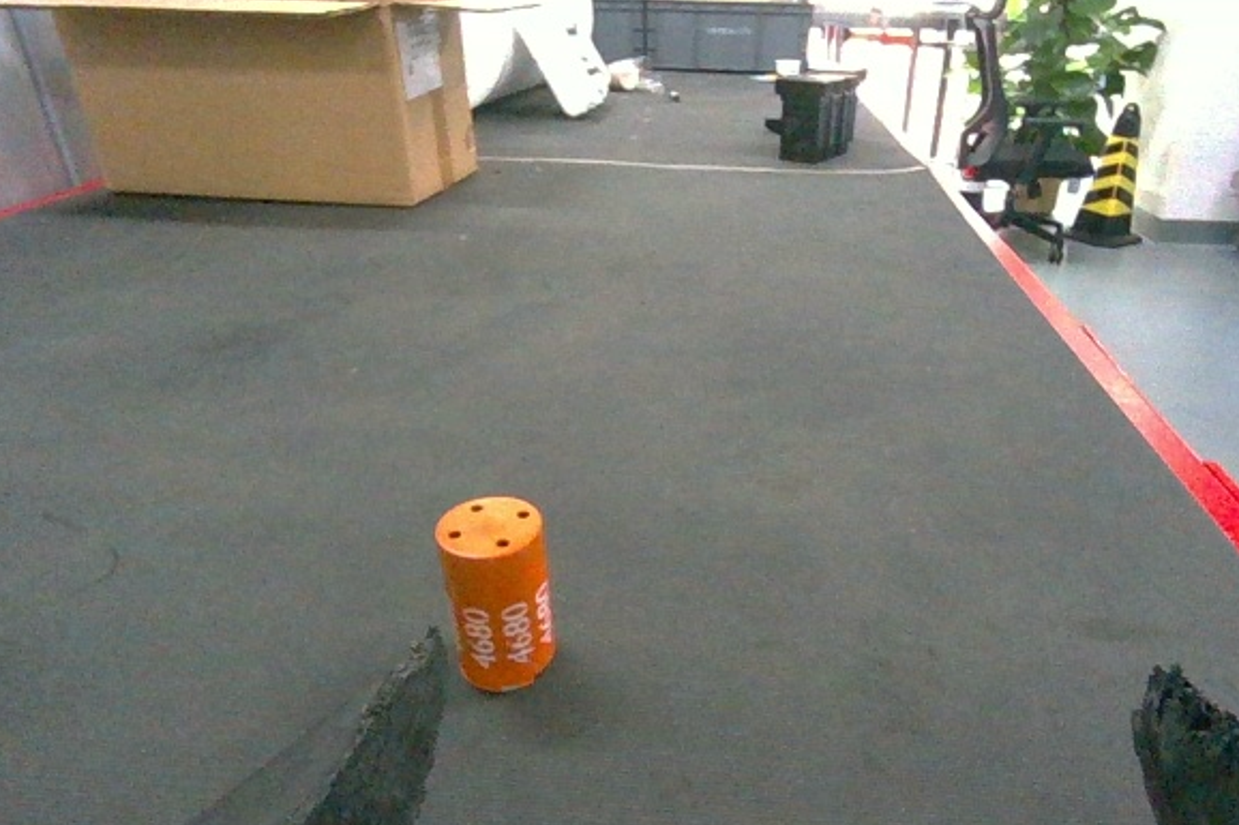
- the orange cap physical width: 0.043 meters
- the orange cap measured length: 0.089 meters
